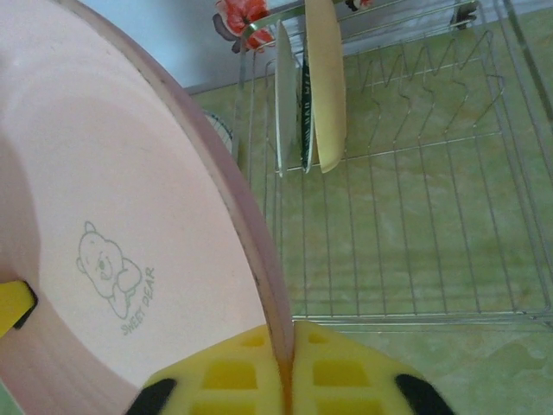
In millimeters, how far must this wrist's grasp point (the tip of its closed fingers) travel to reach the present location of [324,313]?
335

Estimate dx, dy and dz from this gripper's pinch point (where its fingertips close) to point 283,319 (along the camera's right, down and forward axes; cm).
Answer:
(-0.1, -1.3, -2.1)

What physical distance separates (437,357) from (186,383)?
36.6 cm

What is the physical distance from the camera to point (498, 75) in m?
0.422

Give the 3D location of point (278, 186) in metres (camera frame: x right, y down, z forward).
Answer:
(0.000, -0.032, 0.492)

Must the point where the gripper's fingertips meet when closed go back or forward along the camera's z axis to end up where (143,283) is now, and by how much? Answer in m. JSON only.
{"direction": "forward", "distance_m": 0.038}

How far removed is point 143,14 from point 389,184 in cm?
41.4

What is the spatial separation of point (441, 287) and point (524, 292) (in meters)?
0.078

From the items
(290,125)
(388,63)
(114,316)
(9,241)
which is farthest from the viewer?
(388,63)

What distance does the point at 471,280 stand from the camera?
1.191 ft

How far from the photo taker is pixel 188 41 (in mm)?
511

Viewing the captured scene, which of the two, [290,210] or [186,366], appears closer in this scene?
[186,366]

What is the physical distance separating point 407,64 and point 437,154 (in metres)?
0.149

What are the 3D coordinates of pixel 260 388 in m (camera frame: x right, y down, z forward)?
(-0.003, 0.033, 0.060)

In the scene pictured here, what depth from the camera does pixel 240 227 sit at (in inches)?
2.60

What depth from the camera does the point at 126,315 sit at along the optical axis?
144 millimetres

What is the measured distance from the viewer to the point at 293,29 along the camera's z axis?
477 mm

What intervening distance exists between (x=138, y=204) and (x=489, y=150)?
1.368 ft

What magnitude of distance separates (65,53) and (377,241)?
1.223 feet

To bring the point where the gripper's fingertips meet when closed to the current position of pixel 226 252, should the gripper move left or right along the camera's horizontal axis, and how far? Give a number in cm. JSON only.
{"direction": "left", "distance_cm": 1.7}

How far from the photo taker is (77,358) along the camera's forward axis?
0.560 ft

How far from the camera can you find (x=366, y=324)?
15.29 inches

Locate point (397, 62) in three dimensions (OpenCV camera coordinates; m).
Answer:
(0.171, -0.210, 0.483)

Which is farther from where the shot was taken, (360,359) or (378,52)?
(378,52)

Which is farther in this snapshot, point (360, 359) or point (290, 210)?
point (290, 210)

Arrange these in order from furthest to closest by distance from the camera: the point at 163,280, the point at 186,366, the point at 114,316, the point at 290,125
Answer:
the point at 290,125
the point at 114,316
the point at 163,280
the point at 186,366

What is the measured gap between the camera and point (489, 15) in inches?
17.38
